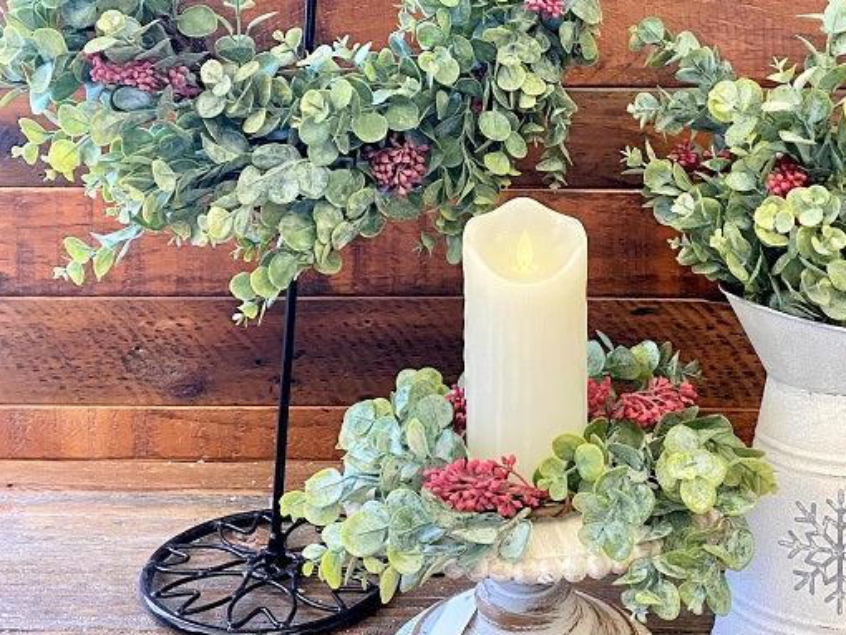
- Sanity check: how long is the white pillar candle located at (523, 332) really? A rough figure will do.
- Approx. 170 millimeters
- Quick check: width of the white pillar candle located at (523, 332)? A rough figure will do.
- Approx. 72 millimeters
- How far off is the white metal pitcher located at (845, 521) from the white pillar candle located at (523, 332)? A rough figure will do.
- Approx. 249 millimeters
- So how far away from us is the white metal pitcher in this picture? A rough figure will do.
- Approx. 1128 millimeters
